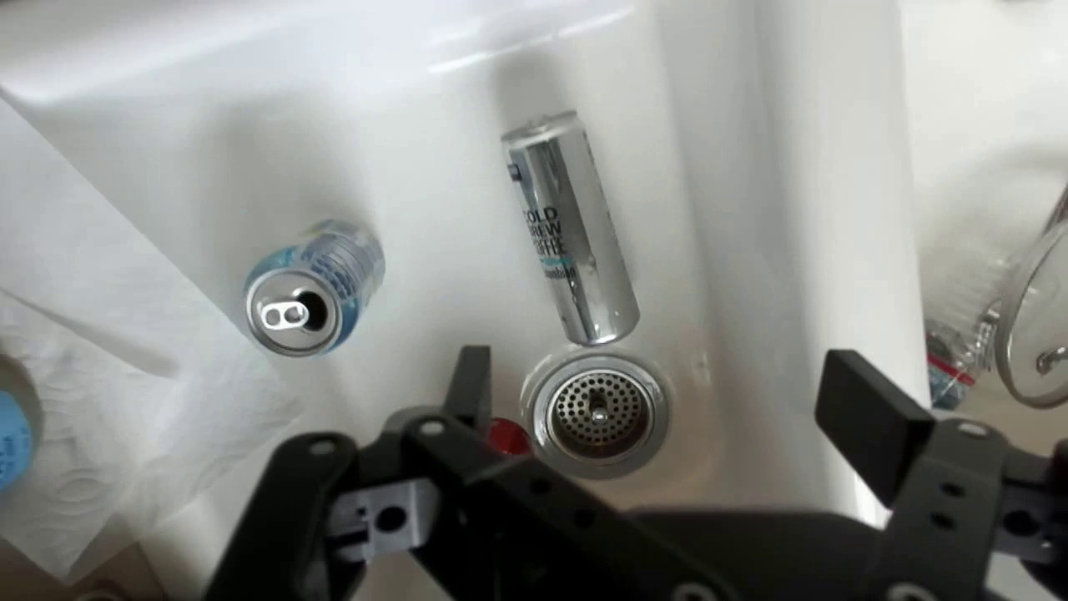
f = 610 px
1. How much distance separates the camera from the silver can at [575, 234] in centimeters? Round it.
41 cm
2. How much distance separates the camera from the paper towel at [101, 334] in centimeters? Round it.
27 cm
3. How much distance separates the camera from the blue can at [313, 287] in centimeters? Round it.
34 cm
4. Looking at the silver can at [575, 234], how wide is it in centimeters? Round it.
6 cm
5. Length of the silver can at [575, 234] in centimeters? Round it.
16 cm
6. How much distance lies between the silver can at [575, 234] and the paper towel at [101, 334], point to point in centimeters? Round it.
26 cm
